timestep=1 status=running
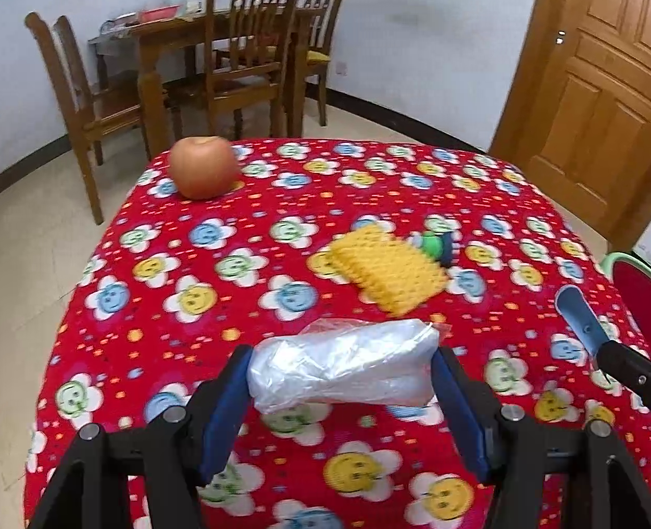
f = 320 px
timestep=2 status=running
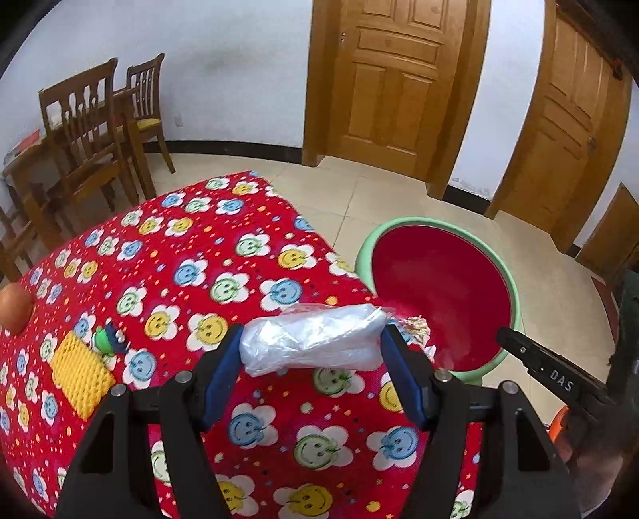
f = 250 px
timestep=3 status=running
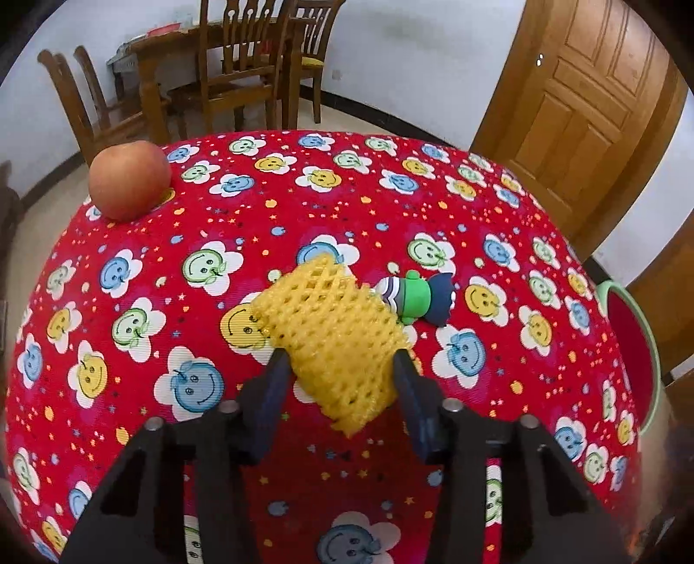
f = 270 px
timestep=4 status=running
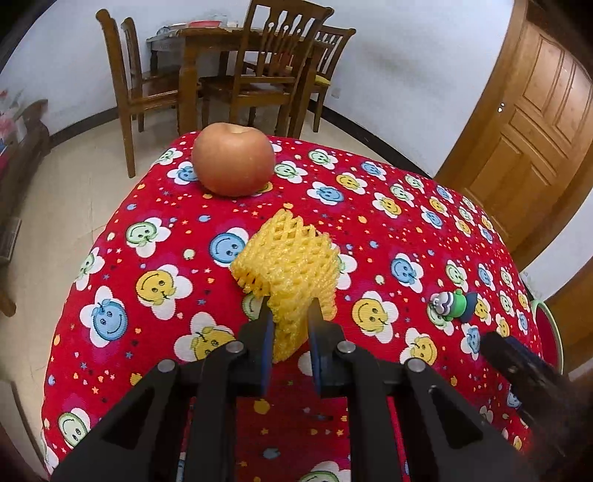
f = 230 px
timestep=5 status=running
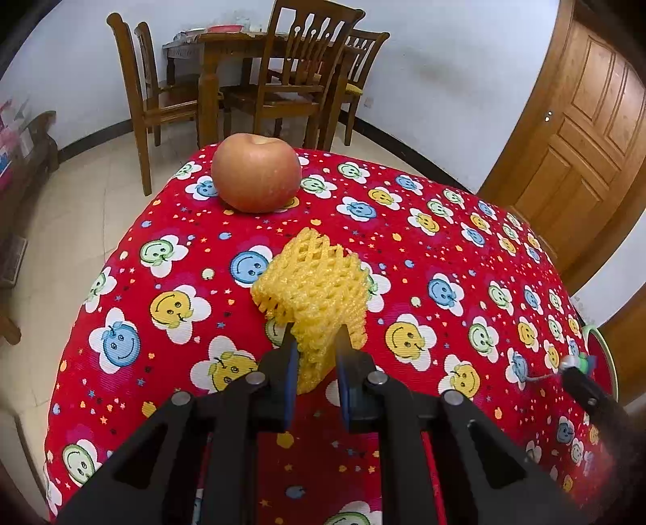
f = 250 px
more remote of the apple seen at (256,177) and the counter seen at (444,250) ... counter
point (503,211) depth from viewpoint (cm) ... 32.8
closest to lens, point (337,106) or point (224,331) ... point (224,331)
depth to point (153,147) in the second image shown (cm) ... 172.8
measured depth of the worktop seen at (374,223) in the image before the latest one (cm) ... 21.5
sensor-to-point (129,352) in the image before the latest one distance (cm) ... 9.7
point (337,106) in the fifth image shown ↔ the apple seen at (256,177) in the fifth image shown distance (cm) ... 129.3
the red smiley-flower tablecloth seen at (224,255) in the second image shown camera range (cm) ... 24.5
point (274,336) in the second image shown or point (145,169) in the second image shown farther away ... point (145,169) in the second image shown
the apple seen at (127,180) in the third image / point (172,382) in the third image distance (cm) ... 15.0
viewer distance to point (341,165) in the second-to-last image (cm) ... 27.4
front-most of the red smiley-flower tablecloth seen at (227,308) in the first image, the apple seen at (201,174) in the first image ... red smiley-flower tablecloth
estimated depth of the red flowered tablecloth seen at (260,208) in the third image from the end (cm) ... 18.1
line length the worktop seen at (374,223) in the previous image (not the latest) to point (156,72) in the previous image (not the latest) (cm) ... 201.4
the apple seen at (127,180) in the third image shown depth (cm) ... 13.7
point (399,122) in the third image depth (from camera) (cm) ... 150.1
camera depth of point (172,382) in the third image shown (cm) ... 10.6
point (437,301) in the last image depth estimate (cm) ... 17.6
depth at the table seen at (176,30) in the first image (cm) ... 76.2
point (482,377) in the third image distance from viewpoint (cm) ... 13.0
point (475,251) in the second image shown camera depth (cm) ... 33.1
